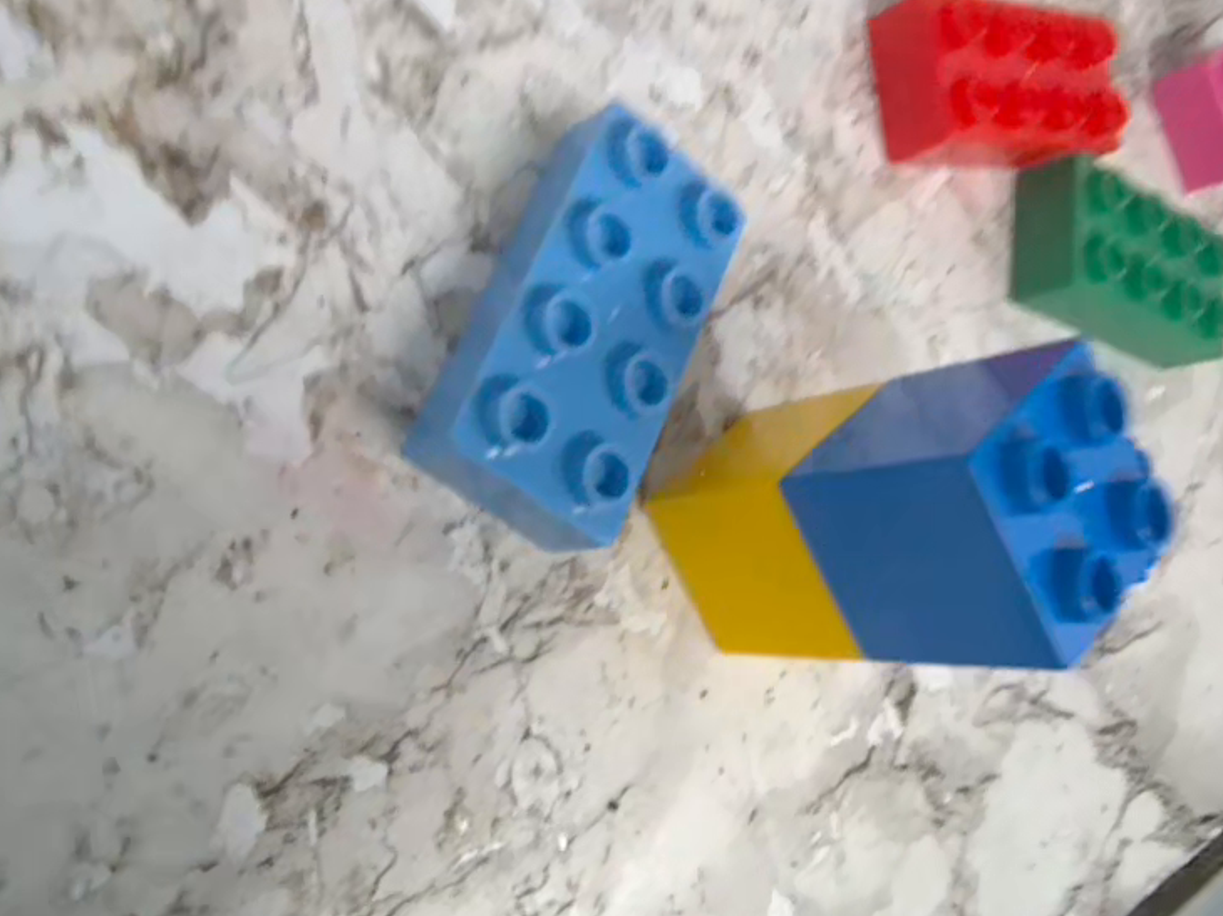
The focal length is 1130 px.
(1) What's the depth of the short blue brick near [536, 434] in this frame? (in inches) A rough figure will do. Reply in plain English.
Solution: Maybe 7 inches.
(2) The short blue brick near [536, 434] less wide than 3 inches?
Solution: yep
